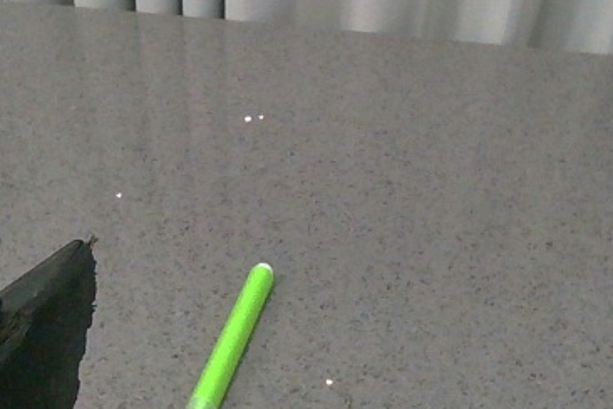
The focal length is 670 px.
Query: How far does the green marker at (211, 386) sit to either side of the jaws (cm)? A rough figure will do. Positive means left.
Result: 6
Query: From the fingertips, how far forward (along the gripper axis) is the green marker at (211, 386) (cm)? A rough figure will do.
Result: 15
